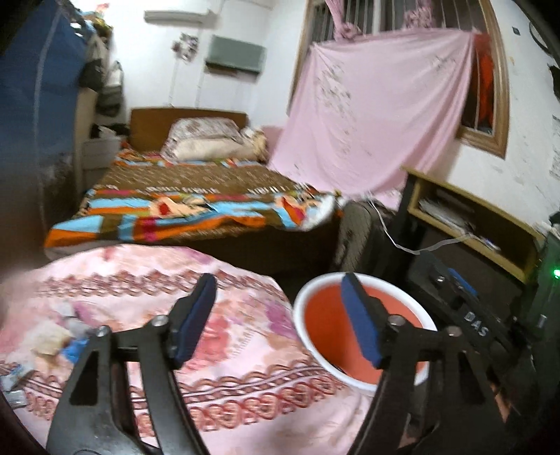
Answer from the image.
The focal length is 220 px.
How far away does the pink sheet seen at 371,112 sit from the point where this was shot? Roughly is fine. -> 43 inches
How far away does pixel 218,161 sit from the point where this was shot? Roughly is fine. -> 73 inches
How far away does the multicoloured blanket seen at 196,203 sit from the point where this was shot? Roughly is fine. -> 34 inches
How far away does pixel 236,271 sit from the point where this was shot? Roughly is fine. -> 13 inches
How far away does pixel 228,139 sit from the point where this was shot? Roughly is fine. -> 76 inches
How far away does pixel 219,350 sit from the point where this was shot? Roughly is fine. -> 7 inches
